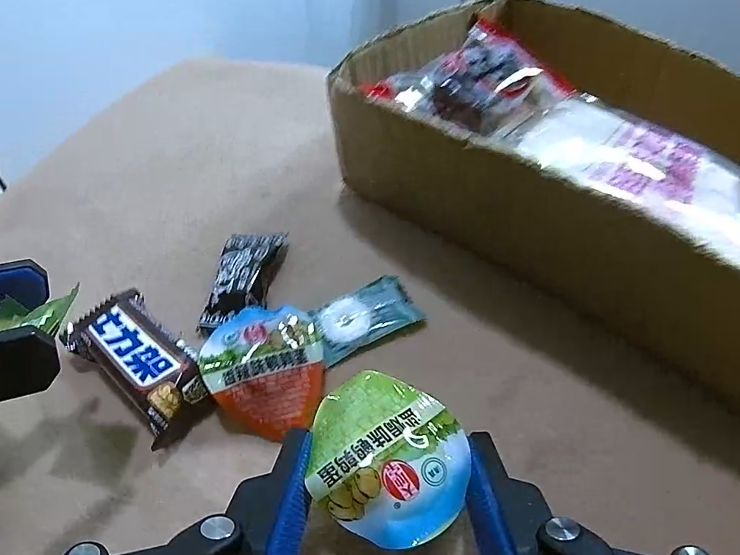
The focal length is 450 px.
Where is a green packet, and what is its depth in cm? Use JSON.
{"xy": [390, 455], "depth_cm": 10.7}
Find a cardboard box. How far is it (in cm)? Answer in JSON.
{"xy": [595, 246], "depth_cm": 12.8}
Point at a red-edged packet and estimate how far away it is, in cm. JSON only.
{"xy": [485, 86], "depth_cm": 14.7}
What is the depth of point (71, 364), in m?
0.167
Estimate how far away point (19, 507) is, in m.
0.129
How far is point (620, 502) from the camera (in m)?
0.123
